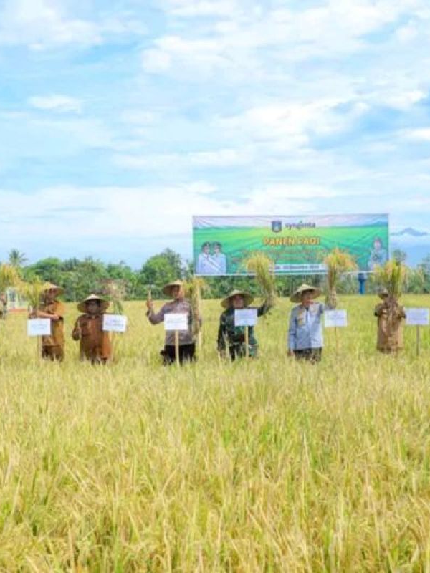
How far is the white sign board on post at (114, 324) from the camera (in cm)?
842.2
